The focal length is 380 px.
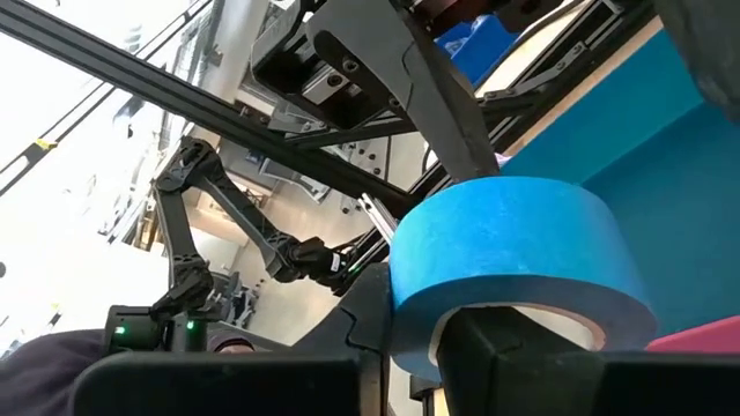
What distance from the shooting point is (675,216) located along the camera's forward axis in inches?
10.12

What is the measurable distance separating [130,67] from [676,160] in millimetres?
664

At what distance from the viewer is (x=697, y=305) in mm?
225

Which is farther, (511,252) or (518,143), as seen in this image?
(518,143)

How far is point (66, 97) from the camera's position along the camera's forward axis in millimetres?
3185

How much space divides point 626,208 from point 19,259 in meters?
4.182

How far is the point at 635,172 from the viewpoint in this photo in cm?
29.6

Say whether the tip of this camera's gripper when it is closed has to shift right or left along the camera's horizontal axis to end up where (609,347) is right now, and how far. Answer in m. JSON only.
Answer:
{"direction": "right", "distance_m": 0.048}

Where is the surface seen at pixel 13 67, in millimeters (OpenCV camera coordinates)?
(-2558, -1029, 2650)

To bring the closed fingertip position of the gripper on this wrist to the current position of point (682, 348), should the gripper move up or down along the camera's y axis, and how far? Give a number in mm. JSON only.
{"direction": "down", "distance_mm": 45}

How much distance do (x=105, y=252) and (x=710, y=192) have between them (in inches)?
176.91

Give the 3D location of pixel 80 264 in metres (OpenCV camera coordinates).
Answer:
(-2.777, 0.497, 3.526)

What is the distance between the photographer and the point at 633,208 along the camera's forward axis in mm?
287

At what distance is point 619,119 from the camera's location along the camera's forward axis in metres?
0.278

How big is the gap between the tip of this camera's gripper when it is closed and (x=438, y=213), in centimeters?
2.8

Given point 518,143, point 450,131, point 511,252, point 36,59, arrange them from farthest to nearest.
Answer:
1. point 36,59
2. point 518,143
3. point 450,131
4. point 511,252

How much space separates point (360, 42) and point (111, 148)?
4.486 meters

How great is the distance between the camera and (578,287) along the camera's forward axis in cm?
7.3

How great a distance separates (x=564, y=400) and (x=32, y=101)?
3.961 m

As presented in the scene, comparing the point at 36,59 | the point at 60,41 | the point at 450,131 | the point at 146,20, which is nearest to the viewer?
the point at 450,131

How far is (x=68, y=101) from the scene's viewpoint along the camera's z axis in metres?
3.211

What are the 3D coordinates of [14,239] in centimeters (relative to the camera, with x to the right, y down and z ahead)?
(-286.3, 22.3, 296.7)

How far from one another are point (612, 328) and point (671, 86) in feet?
0.857

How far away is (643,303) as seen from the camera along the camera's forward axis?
0.249ft

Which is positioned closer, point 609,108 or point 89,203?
point 609,108

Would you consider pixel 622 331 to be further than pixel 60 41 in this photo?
No

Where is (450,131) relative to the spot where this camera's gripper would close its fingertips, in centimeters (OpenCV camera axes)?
(1.4, -4.4, 1.1)
